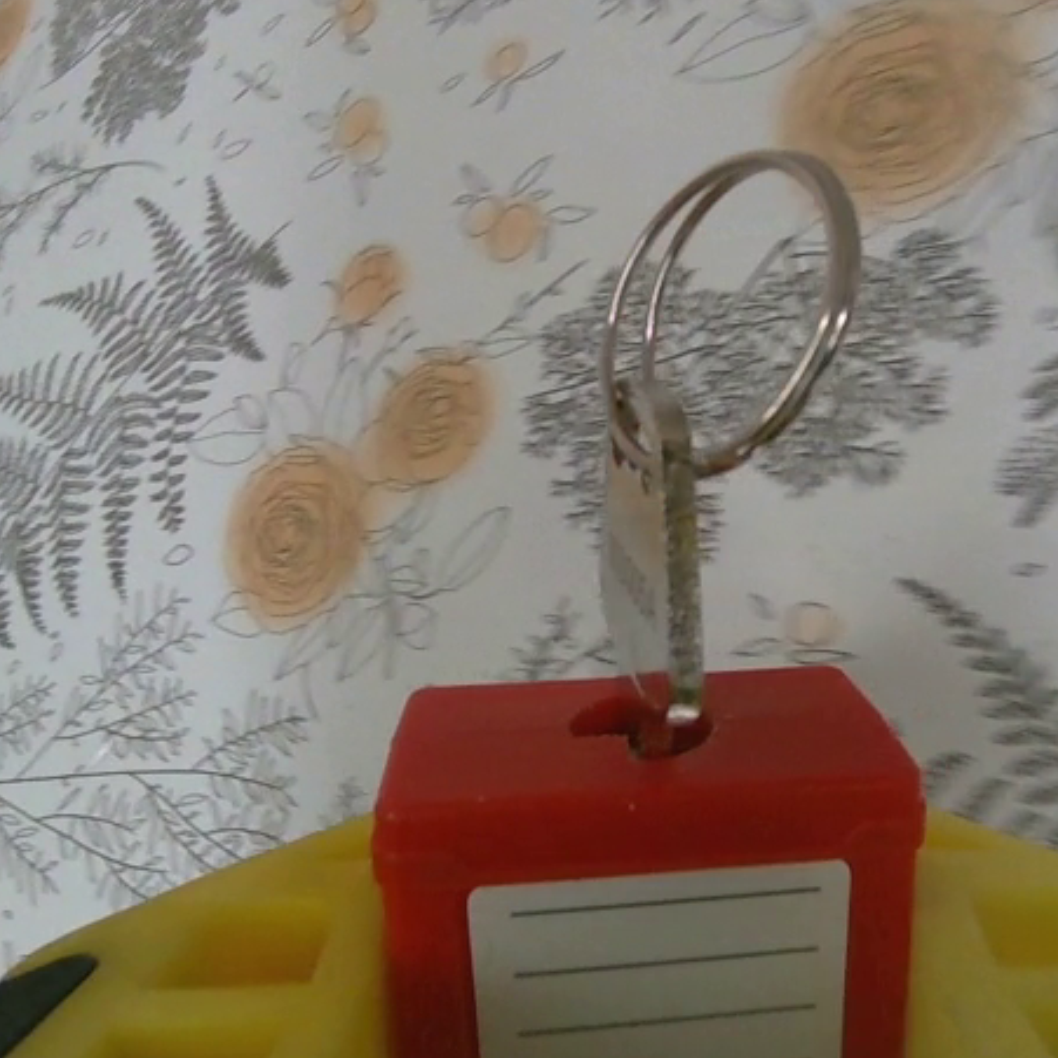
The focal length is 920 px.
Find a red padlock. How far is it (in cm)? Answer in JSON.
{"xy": [608, 911], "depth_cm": 6.2}
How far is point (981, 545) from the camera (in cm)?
13.7
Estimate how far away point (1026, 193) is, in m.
0.14
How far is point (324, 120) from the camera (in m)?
0.22
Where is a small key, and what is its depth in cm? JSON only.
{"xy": [650, 540], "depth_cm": 6.6}
